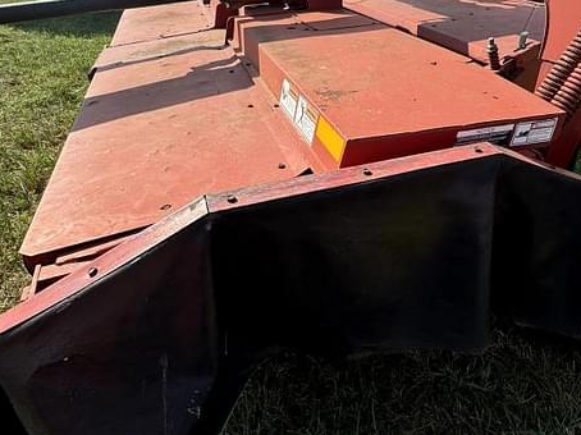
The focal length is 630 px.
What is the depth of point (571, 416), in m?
1.99
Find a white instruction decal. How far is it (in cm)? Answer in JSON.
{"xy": [298, 111], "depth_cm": 190.2}
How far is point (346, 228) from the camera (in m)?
1.38
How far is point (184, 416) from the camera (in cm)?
130.2
